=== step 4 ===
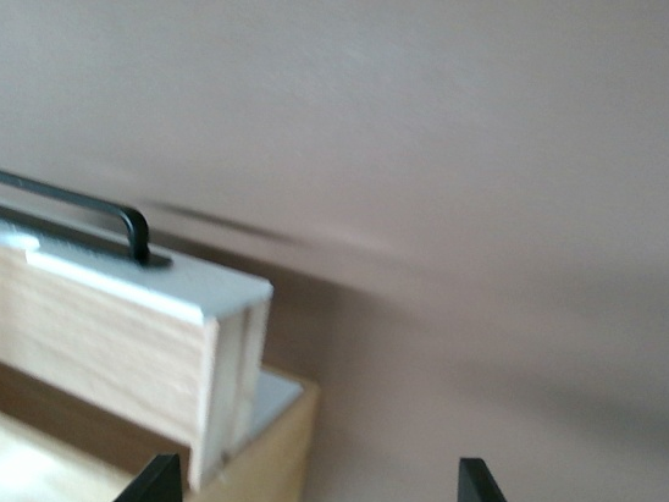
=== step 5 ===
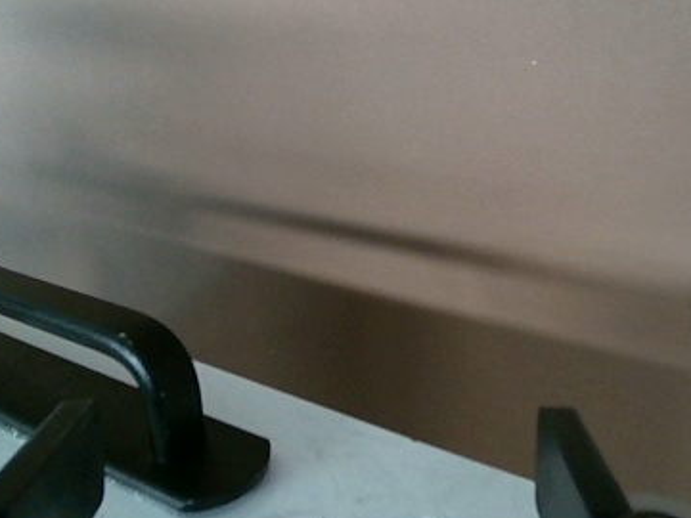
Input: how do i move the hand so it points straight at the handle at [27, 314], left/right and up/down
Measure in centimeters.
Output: Left by 7.9 centimeters, up by 1.4 centimeters
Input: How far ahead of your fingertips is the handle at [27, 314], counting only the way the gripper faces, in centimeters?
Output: 3.0 centimeters
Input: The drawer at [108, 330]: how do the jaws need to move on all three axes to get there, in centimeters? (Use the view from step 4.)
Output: Left by 18.2 centimeters, up by 0.8 centimeters, forward by 21.1 centimeters
